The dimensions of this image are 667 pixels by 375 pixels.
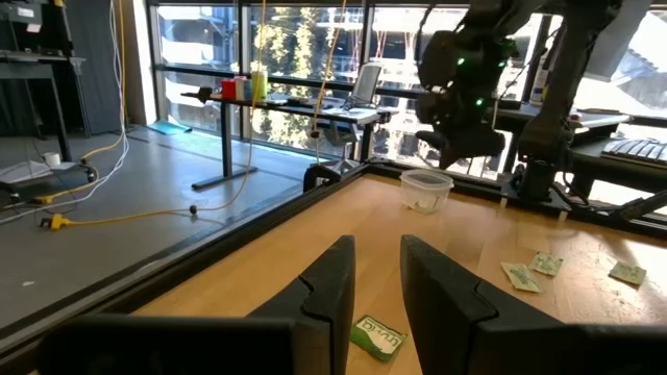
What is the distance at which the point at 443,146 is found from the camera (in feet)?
1.756

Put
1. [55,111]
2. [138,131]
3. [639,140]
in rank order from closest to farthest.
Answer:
[639,140] < [55,111] < [138,131]

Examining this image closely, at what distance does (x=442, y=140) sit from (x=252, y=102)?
1.897 m

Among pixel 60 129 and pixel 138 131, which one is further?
pixel 138 131

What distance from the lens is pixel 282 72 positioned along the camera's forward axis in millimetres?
3562

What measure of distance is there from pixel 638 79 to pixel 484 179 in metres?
2.373

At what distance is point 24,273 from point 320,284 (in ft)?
7.292

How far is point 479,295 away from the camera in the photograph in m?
0.065

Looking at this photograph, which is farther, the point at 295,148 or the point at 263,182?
the point at 295,148

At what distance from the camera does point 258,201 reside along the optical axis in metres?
2.688

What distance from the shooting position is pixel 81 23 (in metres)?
3.355

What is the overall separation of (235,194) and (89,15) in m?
2.556

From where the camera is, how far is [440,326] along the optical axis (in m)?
0.070

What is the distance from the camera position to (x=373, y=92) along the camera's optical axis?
9.210ft

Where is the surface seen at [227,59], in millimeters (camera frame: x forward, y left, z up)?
(3867, 1253, 1507)

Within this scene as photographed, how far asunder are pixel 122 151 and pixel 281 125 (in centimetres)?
169.9

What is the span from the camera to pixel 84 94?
3.520 meters

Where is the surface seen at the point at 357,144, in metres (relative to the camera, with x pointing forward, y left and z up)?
(2.816, -0.179, 0.386)

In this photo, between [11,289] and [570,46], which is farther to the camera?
[11,289]

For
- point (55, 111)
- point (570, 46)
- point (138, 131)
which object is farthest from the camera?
point (138, 131)

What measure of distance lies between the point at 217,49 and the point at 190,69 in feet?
1.538

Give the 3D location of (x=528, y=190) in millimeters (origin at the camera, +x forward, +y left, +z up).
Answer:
(688, -395, 1)

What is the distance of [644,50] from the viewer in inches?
87.00
